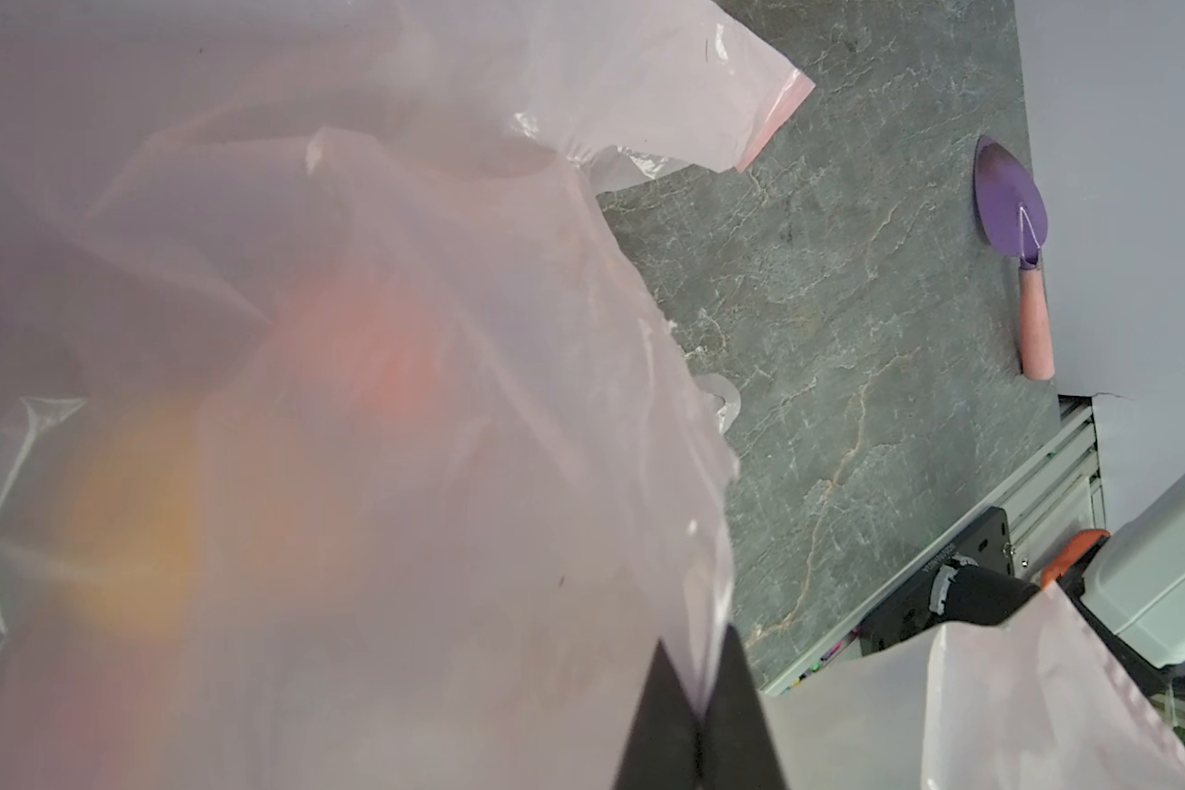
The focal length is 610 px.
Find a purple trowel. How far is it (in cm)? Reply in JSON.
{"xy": [1010, 202], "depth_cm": 53.1}
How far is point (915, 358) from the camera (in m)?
0.467
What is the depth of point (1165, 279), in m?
0.575
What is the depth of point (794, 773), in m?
0.232
